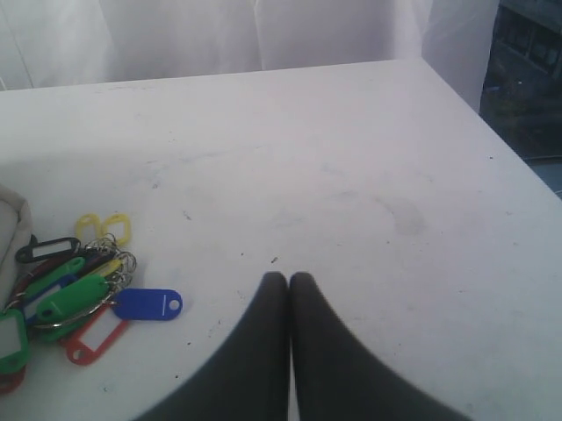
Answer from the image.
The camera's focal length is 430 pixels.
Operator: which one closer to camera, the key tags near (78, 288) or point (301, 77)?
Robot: key tags near (78, 288)
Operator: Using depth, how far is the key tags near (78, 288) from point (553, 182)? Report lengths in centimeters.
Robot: 164.8
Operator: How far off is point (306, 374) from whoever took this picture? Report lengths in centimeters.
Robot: 7.3
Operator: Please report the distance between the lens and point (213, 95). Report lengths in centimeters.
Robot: 64.9
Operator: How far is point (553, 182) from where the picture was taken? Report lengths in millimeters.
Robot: 1532
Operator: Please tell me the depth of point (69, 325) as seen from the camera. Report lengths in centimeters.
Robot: 31.0
